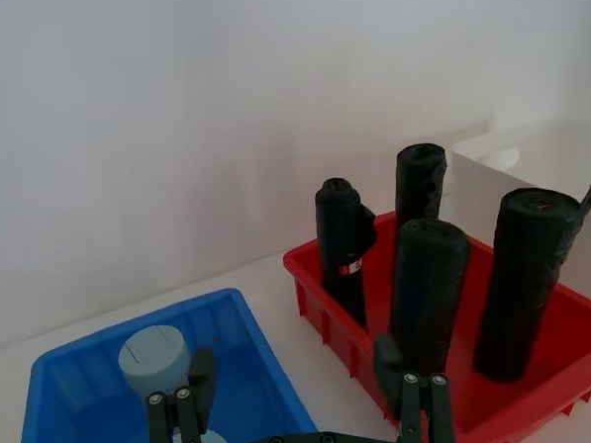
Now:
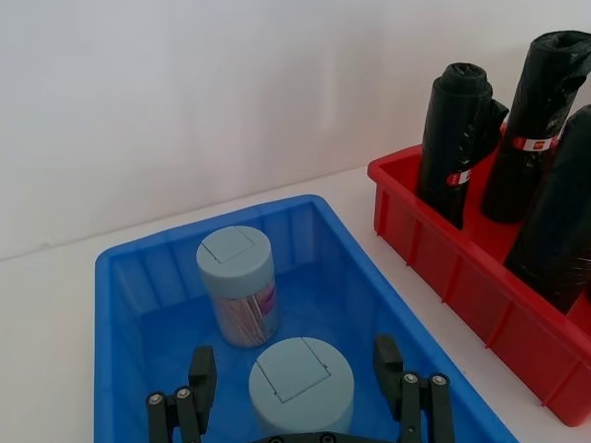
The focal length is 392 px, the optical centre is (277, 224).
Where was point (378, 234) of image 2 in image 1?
[301, 314]
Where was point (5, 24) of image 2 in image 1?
out of view
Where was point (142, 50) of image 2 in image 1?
[80, 173]
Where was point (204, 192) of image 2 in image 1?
[146, 284]
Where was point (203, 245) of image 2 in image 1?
[126, 346]
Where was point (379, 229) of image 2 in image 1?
[301, 310]
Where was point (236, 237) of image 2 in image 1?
[155, 337]
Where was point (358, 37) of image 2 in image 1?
[272, 144]
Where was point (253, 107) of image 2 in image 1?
[185, 208]
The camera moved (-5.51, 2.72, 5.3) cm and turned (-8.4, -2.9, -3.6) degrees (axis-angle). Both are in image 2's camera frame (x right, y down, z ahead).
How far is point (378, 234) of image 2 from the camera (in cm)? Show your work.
Match in image 1: (301, 314)
Lens distortion: small
Without the rotation = (301, 314) rotated by (8.4, 2.9, 3.6) degrees = (316, 257)
Disparity in x = 316 - 378 = -62 px
Pixels from centre = 316 - 277 = 39 px
Depth = (focal length * move right - pixels from centre * move ahead) / disparity = (392 * (-5.51) - 39 * 5.3) / (-62) = (-2159.92 - 206.7) / (-62) = -2366.62 / (-62) = 38.2 cm
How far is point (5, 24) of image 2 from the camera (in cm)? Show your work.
Match in image 1: out of view, so can't triangulate
Depth ~ 27.5 cm
